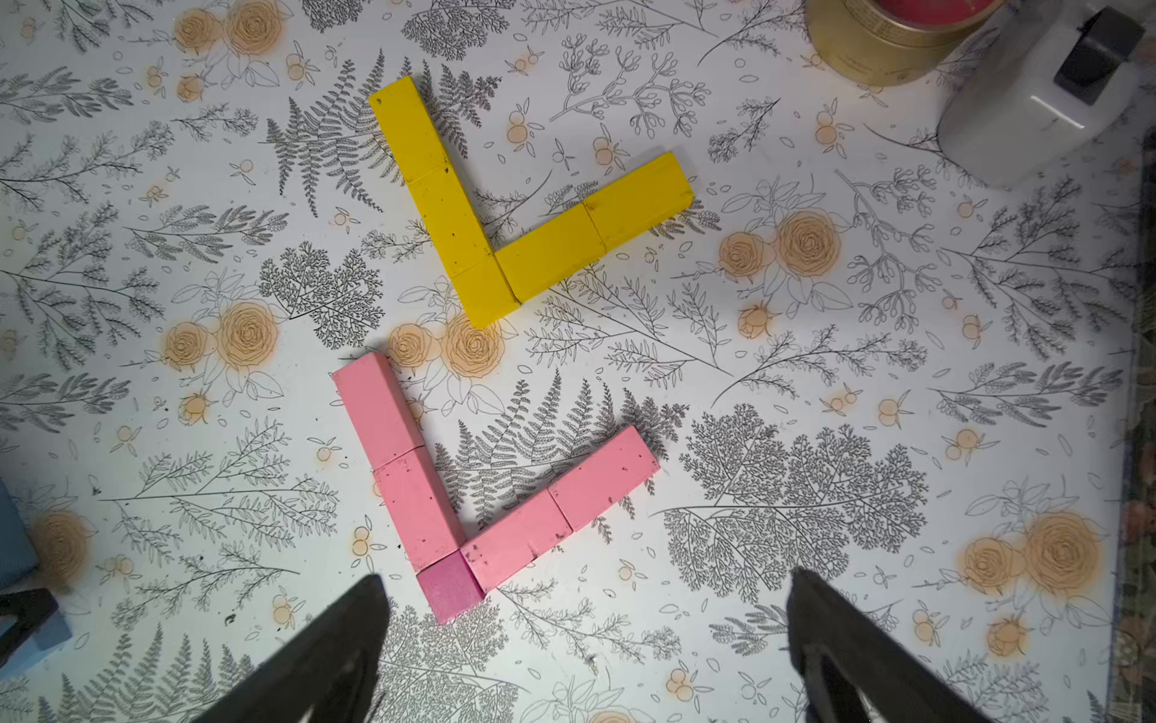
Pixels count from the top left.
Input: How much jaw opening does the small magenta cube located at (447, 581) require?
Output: 30mm or so.
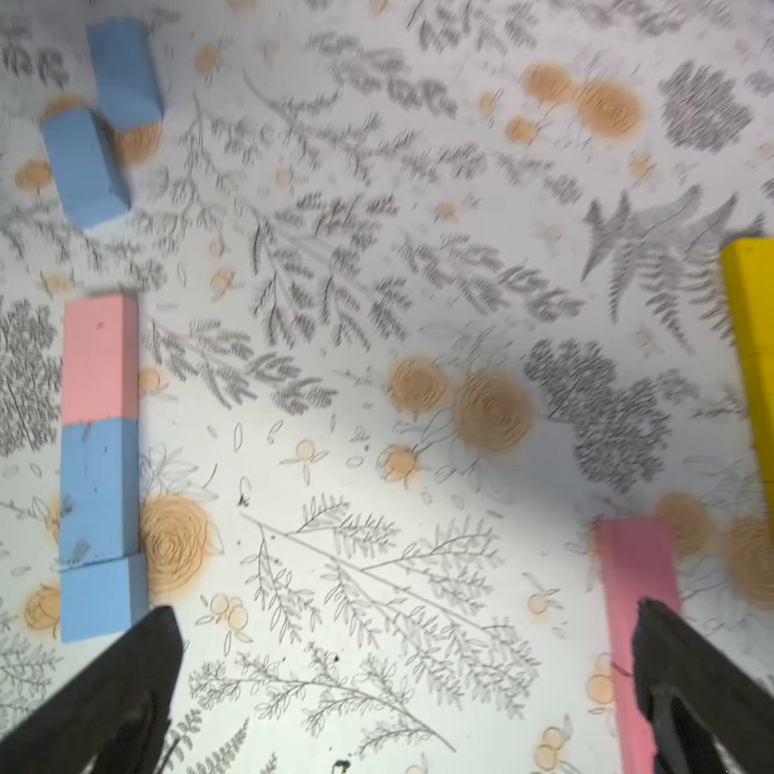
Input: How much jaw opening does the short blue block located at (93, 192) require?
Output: 33mm or so.
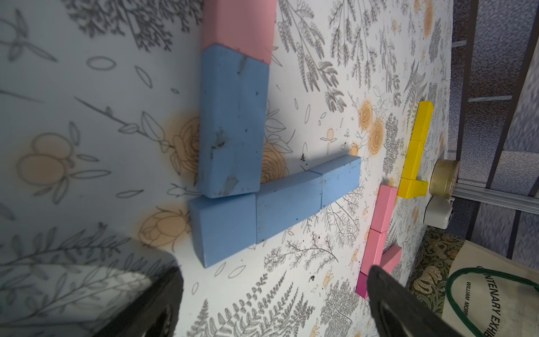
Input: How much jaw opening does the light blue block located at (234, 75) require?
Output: 30mm or so.
